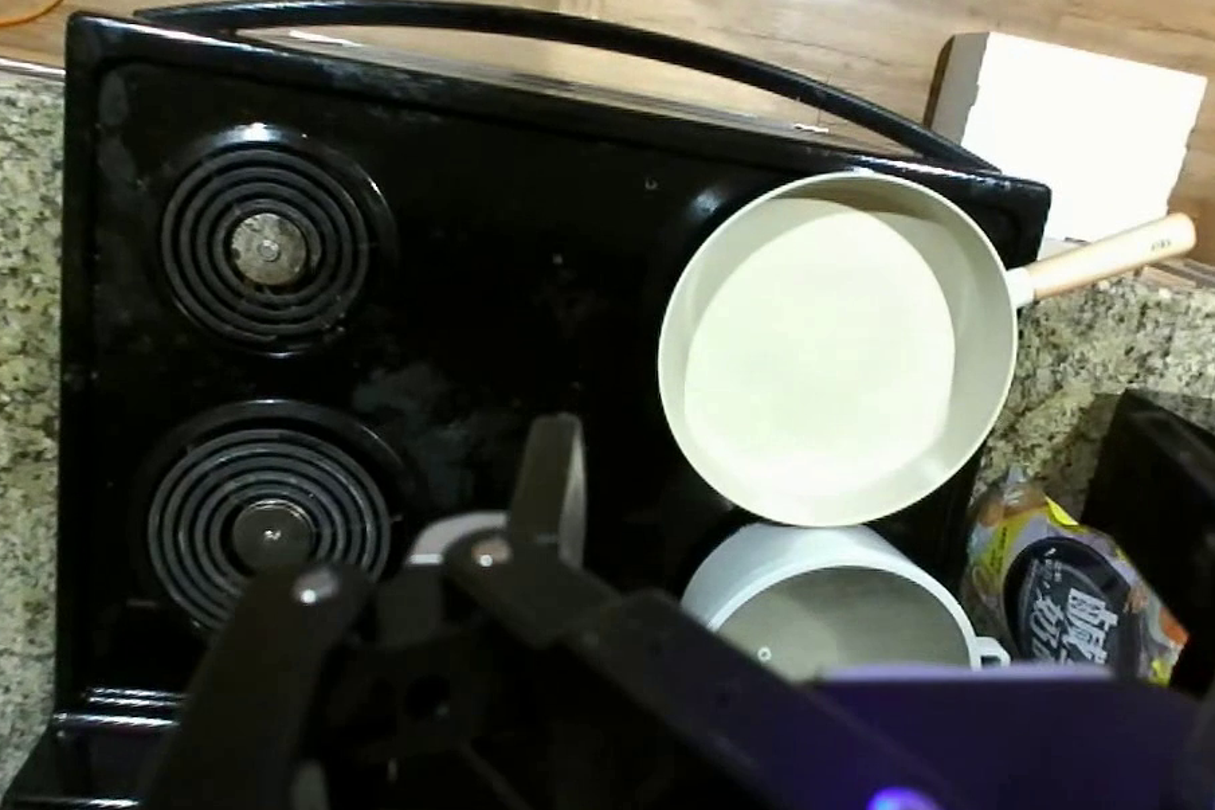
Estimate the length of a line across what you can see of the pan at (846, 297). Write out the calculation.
True size ≈ 24.9 cm
Edge pixels: (789, 184), (1002, 407)
Size in pixels = √((1002 - 789)² + (407 - 184)²) = 308 px
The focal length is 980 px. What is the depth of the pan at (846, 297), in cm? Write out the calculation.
Distance from the camera = focal length × true size / size in pixels = 980 × 24.9 / 308 = 79.2 cm
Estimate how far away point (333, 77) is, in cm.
71.3
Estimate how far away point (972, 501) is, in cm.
95.8
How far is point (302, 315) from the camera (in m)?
0.751
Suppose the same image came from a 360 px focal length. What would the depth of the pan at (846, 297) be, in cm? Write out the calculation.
Distance from the camera = focal length × true size / size in pixels = 360 × 24.9 / 308 = 29.1 cm
